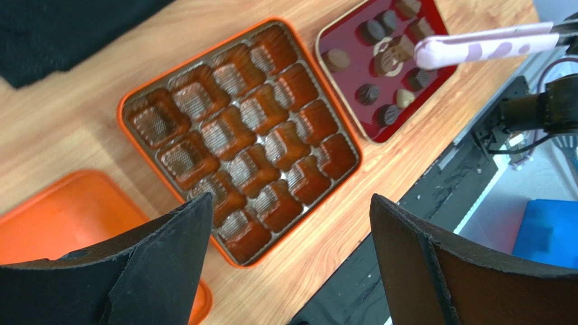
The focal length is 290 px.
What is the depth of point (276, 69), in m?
0.308
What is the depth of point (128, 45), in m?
0.274
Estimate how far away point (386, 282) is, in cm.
12.0
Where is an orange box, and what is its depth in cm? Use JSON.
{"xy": [122, 108], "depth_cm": 22.4}
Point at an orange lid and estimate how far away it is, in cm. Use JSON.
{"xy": [68, 210], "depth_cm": 25.2}
